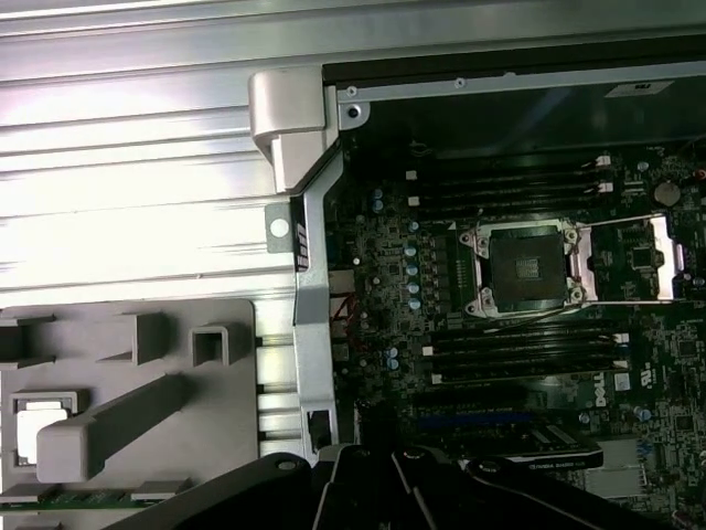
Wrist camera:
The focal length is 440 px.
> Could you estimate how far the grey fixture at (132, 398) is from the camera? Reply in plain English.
Along the camera's viewing axis, the grey fixture at (132, 398) is 29.1 centimeters out.
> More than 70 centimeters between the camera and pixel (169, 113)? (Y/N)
N
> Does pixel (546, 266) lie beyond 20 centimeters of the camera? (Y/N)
Y
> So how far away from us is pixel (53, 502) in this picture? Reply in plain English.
Looking through the camera, pixel (53, 502) is about 34.3 centimeters away.
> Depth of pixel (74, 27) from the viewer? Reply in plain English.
Measured from the camera, pixel (74, 27) is 37.8 centimeters away.
